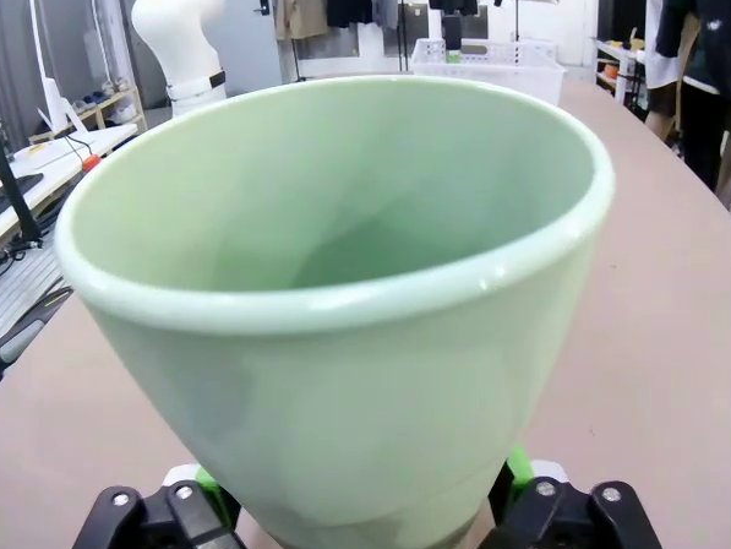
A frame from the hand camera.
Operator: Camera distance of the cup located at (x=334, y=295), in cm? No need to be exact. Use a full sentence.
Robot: The camera is separated from the cup located at (x=334, y=295) by 4 centimeters.
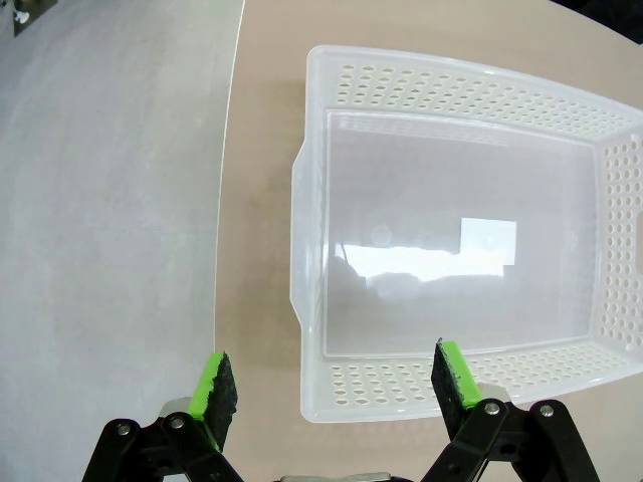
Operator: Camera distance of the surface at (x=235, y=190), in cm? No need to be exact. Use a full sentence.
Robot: The camera is separated from the surface at (x=235, y=190) by 26 centimeters.
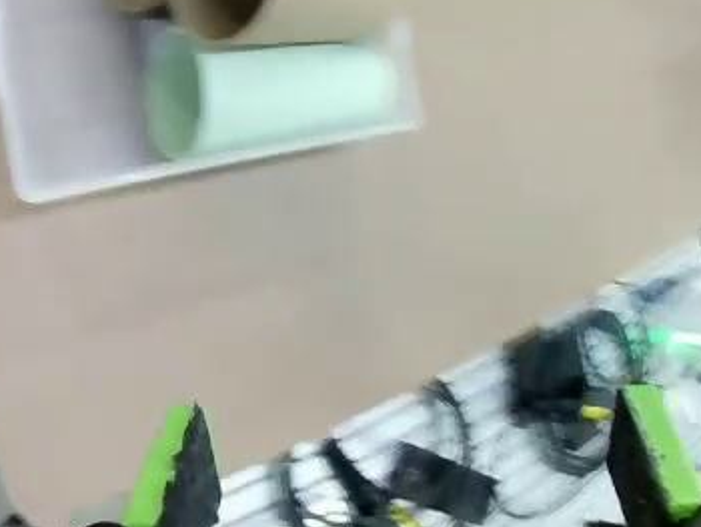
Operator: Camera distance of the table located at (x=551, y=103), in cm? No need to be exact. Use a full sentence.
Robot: The camera is separated from the table located at (x=551, y=103) by 82 centimeters.
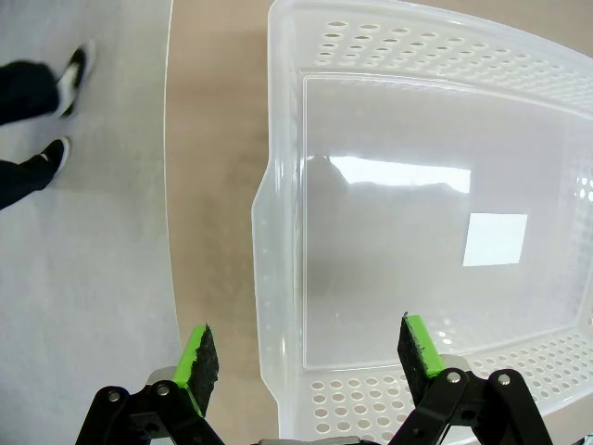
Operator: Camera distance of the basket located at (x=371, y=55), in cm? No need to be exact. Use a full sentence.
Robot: The camera is separated from the basket located at (x=371, y=55) by 14 centimeters.
